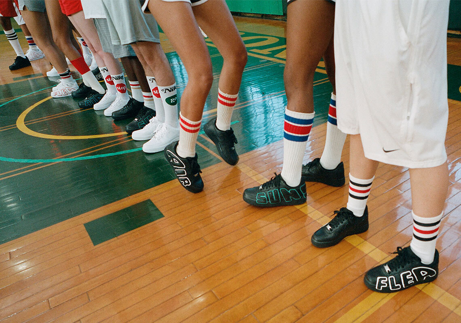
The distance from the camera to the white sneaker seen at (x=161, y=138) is 2.7 m.
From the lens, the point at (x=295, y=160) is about 2.0 m away.
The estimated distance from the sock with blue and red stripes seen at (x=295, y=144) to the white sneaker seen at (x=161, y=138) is 1.0 m.
